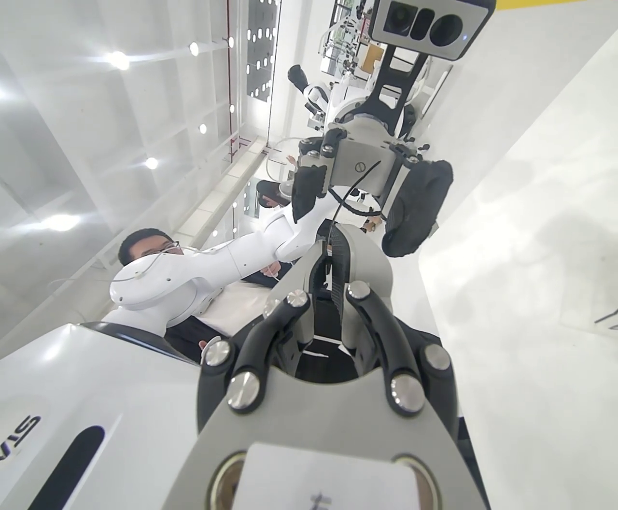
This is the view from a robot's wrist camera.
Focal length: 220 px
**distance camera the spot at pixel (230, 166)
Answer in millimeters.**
approx. 6297 millimeters

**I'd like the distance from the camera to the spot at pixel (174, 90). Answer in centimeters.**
approx. 433.0 centimeters

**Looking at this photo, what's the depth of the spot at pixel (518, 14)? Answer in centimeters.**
approx. 138.8 centimeters

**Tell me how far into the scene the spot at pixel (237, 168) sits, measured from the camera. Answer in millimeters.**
approx. 6248 millimeters

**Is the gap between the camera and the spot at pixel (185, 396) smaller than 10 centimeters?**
no

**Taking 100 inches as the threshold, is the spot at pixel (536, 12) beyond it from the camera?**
no

